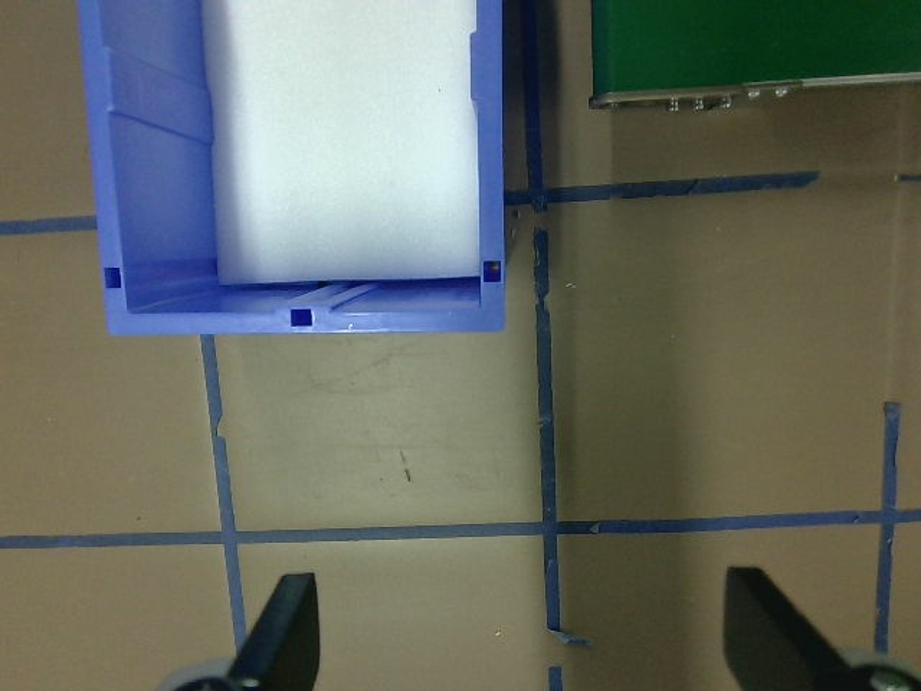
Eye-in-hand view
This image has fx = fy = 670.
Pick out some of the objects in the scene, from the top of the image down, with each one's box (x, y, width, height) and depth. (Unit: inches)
white foam sheet: [203, 0, 276, 284]; 16.7 in
blue plastic bin: [79, 0, 426, 335]; 14.3 in
green board: [593, 0, 328, 107]; 14.5 in

